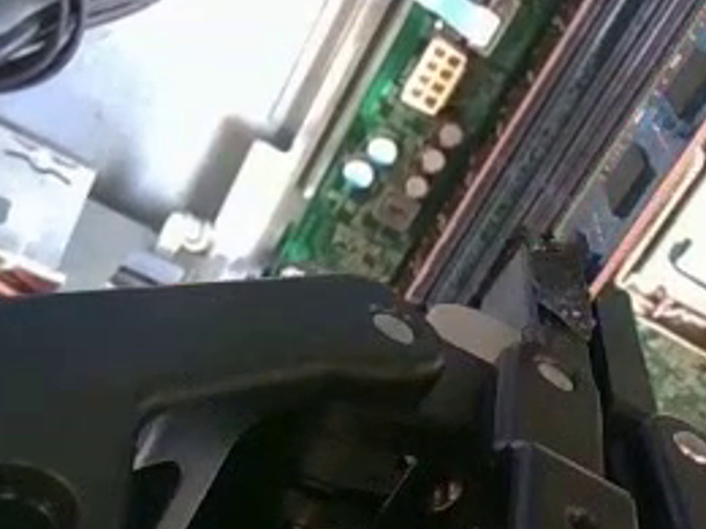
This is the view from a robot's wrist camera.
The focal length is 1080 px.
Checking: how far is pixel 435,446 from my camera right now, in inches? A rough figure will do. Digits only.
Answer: 4
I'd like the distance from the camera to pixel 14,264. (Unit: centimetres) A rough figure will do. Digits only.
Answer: 30
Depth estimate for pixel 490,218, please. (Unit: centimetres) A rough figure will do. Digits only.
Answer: 31
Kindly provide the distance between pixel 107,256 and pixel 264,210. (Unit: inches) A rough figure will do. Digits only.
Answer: 2
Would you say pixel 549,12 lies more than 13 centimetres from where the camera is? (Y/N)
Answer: Y
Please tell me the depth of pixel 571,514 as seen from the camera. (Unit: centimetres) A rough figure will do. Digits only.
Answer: 9
